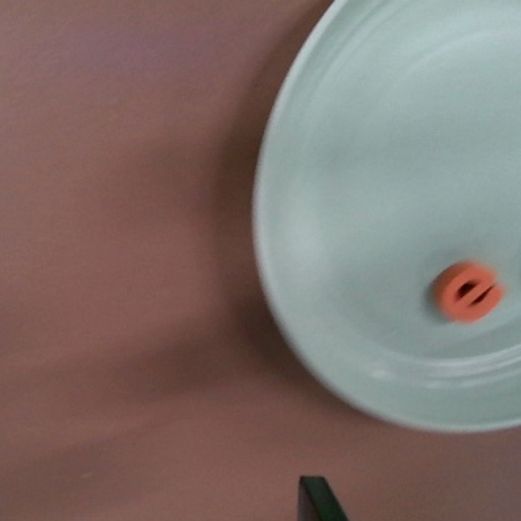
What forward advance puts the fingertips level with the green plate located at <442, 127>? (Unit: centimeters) 5.0 centimeters
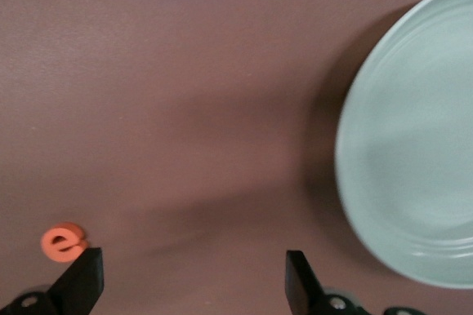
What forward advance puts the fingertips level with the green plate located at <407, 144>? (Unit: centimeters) 5.0 centimeters
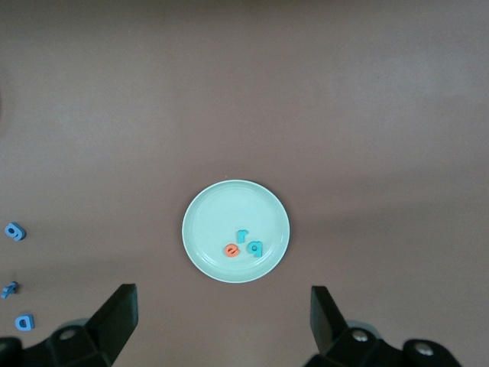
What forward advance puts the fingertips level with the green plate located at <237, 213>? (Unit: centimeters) 39.7 centimeters
